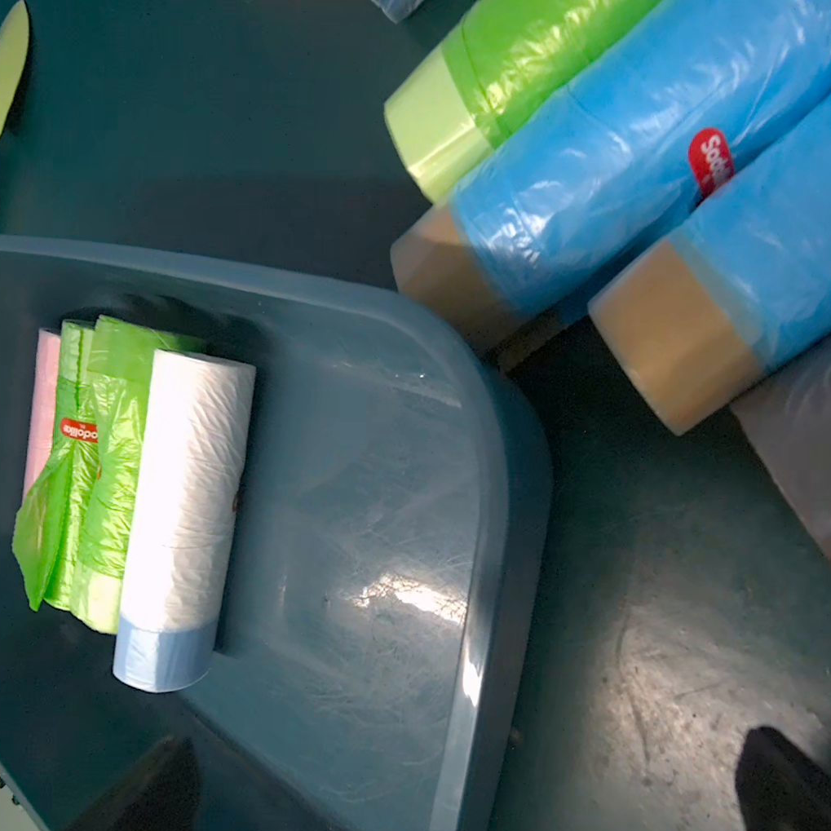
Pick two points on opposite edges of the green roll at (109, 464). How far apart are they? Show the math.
True size: about 13.8 cm
Edge pixels: (71, 590), (151, 329)
Size in the image = sqrt((151 - 71)^2 + (590 - 329)^2) = 273 px
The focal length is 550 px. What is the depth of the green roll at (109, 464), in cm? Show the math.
Depth = focal length * true size / size in the image = 550 * 13.8 / 273 = 27.8 cm
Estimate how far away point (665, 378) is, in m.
0.14
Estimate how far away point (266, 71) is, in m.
0.27
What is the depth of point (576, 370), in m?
0.19
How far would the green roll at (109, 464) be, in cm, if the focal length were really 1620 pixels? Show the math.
Depth = focal length * true size / size in the image = 1620 * 13.8 / 273 = 81.9 cm
